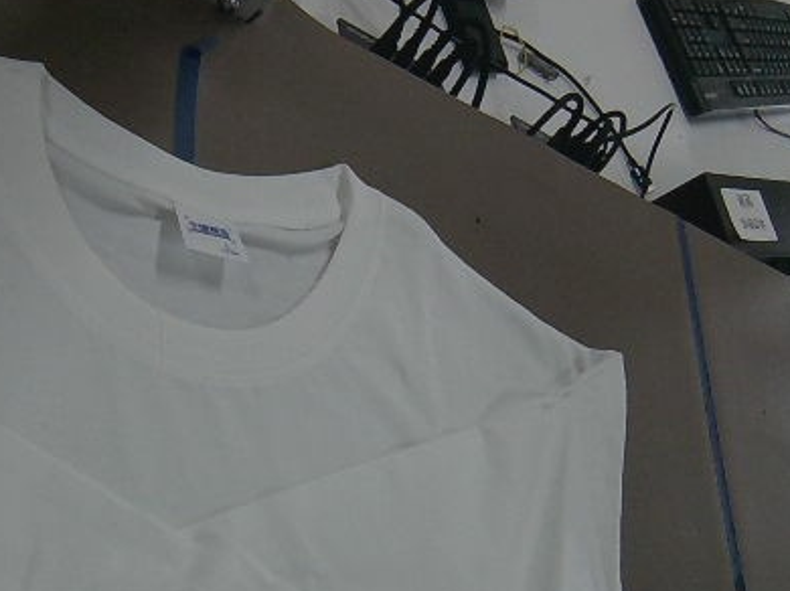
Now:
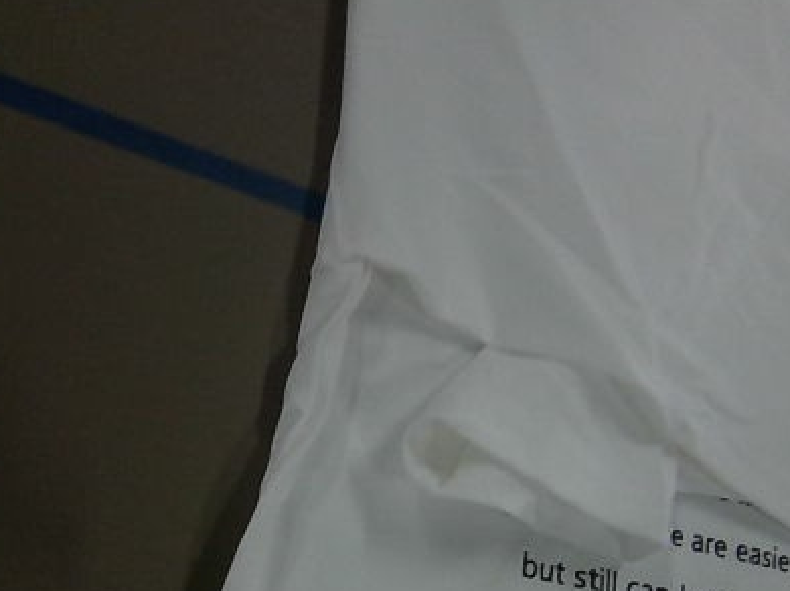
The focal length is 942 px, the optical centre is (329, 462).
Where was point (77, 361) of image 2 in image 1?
out of view
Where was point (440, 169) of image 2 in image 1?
out of view
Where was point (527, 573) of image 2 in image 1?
out of view
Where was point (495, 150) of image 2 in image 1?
out of view
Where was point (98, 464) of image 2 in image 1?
out of view
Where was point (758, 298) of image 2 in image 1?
out of view
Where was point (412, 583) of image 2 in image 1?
out of view
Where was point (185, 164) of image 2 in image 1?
out of view
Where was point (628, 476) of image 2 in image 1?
out of view
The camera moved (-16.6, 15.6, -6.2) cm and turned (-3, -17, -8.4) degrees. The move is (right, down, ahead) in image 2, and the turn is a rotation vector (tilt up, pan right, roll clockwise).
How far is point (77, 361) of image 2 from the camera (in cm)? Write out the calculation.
Match in image 1: out of view, so can't triangulate
Estimated depth ≈ 27.3 cm
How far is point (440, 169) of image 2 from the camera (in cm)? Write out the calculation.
Match in image 1: out of view, so can't triangulate
Estimated depth ≈ 33.3 cm
